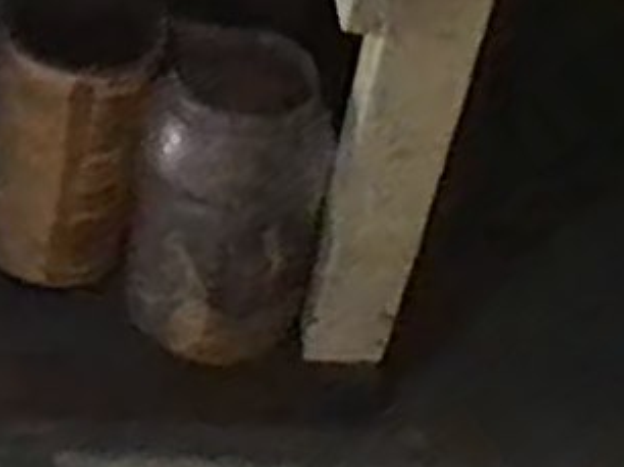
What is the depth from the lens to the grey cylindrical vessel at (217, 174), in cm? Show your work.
Edge pixels: (256, 30), (201, 364)
True span across the view: about 26.1 cm
Apparent span = sqrt((256 - 201)^2 + (364 - 30)^2) = 338 px
Focal length: about 1360 px
Distance = focal length * true span / apparent span = 1360 * 26.1 / 338 = 105.0 cm
